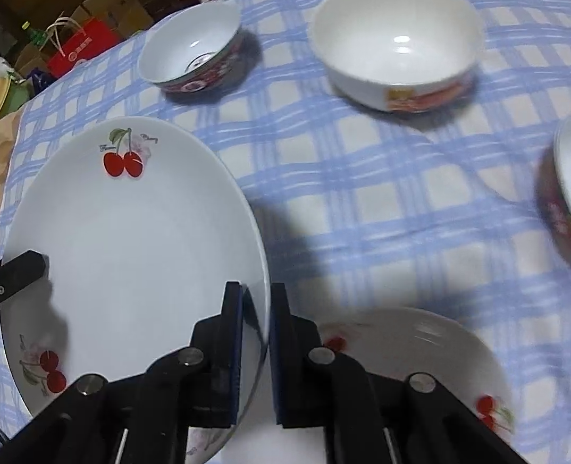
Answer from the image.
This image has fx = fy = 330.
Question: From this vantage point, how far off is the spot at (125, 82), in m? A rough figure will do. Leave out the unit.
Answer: 0.34

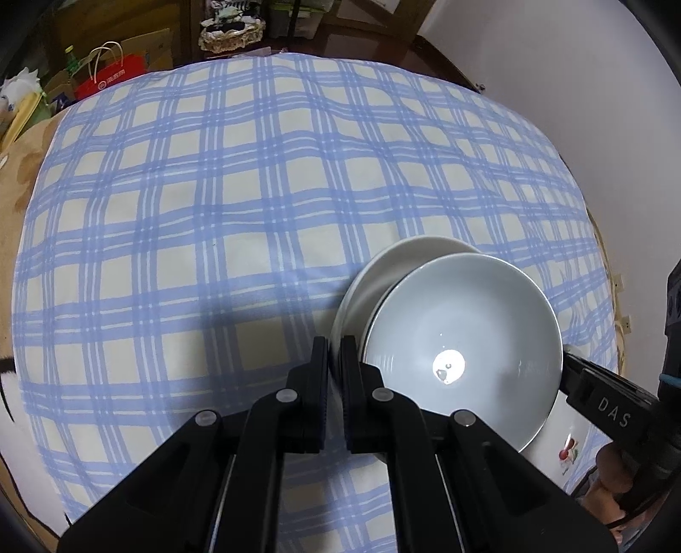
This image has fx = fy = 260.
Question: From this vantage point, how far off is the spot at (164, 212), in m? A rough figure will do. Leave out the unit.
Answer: 0.16

